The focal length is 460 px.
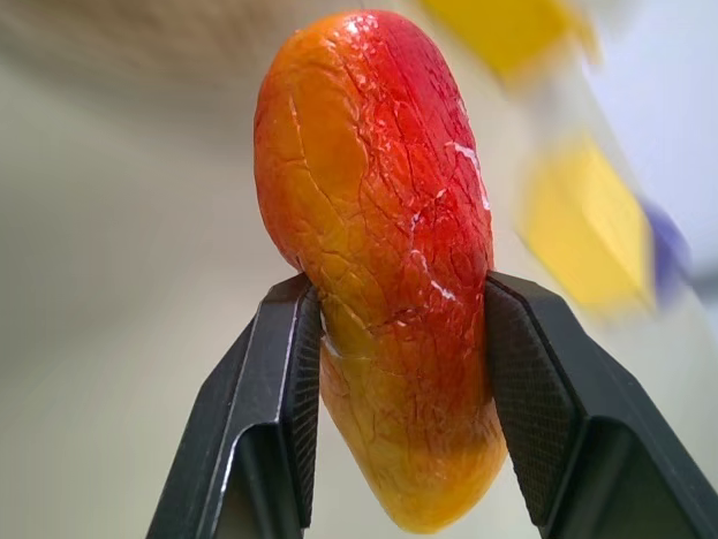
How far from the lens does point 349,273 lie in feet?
0.26

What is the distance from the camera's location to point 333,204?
0.08 metres

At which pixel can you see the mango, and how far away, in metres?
(378, 256), 0.077 metres

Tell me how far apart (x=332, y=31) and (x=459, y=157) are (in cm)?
3.2

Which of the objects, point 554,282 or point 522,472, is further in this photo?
point 554,282

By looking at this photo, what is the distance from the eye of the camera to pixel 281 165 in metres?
0.08

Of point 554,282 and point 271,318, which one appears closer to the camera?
point 271,318

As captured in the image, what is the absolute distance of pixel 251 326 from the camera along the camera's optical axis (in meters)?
0.07

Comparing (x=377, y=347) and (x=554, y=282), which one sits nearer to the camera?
(x=377, y=347)

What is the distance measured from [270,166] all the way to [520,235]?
30.8 centimetres

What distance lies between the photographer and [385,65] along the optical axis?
80 mm

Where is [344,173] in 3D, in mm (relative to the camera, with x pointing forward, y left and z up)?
(77, 3, 16)

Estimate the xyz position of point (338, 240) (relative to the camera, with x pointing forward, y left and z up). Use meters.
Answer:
(0.078, 0.004, 0.005)

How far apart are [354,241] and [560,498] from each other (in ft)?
0.16

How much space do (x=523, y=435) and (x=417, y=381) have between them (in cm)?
1.9

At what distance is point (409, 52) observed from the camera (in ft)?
0.27

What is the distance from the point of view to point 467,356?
0.08m

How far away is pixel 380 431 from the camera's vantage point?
85 mm
